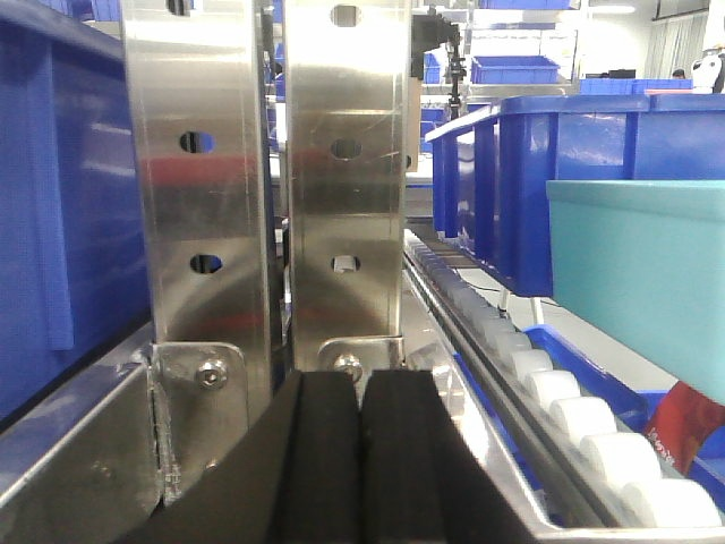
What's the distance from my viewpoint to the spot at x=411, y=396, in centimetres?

Roughly 9.9 centimetres from the viewpoint.

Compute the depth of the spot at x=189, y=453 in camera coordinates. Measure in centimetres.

About 24.4 centimetres from the camera.

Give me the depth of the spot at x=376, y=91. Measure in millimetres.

It's roughly 209 millimetres from the lens.

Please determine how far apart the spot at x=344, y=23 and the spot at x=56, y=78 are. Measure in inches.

Roughly 5.4 inches.

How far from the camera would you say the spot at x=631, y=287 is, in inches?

Depth: 13.2 inches.

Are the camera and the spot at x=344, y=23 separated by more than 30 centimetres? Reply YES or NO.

NO.

